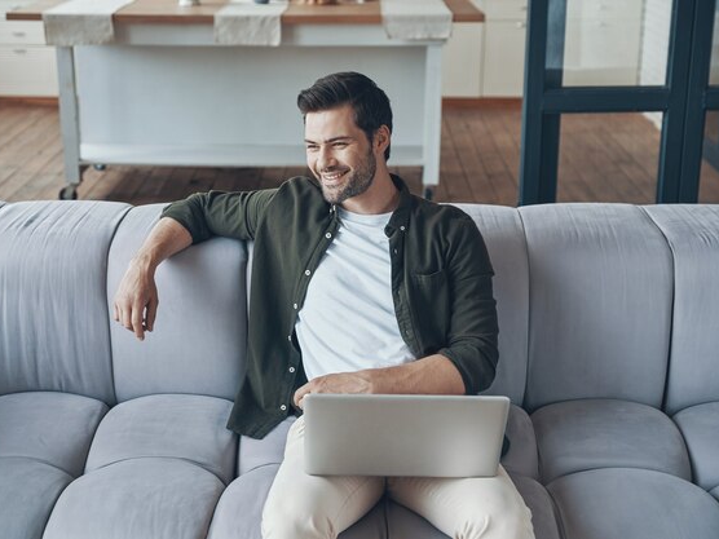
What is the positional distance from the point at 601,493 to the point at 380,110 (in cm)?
89

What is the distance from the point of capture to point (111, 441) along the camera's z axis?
89.9 inches

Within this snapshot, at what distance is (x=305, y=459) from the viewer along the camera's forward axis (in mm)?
1959

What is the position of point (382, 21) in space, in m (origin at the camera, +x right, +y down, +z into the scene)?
(0.10, -1.07, 4.76)

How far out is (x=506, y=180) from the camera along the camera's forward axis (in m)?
5.54

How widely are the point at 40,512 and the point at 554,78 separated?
2.19m

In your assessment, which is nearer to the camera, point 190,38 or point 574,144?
point 574,144

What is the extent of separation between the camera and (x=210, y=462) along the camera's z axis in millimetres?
2228

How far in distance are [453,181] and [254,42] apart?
1.33m

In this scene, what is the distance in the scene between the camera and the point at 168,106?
17.5 feet

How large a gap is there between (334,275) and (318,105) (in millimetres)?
354

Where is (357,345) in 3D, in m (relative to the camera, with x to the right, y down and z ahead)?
(0.00, 0.15, 2.22)

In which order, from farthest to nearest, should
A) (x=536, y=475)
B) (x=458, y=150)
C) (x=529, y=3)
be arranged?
(x=458, y=150) > (x=529, y=3) > (x=536, y=475)

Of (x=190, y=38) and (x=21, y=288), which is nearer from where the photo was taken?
(x=21, y=288)

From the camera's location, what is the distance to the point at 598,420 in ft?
7.86

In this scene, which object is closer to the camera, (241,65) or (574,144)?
(574,144)

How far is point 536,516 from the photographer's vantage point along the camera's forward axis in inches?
80.3

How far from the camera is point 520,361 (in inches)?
97.3

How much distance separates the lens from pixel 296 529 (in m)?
1.88

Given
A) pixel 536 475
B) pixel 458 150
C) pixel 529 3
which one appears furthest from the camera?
pixel 458 150

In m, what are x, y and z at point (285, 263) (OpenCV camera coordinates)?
(-0.16, -0.01, 2.35)

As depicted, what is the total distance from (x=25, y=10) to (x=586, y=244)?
3234 millimetres

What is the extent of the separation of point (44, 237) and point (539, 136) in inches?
68.1
